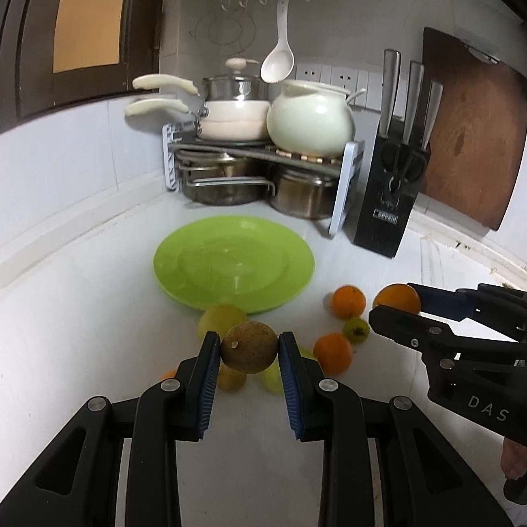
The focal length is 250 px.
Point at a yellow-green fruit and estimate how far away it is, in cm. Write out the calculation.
Pixel: (219, 319)
Edges: (198, 337), (235, 307)
Size in pixels = sqrt((235 - 198)**2 + (337 - 307)**2) = 48 px
Real size ~ 4.5 cm
Depth = focal length * real size / size in pixels = 250 * 4.5 / 48 = 23.4 cm
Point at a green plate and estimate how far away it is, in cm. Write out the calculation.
Pixel: (248, 262)
Edges: (154, 257), (313, 269)
Size in pixels = sqrt((313 - 154)**2 + (269 - 257)**2) = 159 px
Real size ~ 21.9 cm
Depth = focal length * real size / size in pixels = 250 * 21.9 / 159 = 34.4 cm
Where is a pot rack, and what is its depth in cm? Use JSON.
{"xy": [176, 136], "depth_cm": 48.9}
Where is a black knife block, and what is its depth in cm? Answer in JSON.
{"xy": [397, 172], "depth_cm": 30.3}
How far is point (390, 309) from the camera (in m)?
0.131
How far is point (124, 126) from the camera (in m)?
0.403
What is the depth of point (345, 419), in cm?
6.0
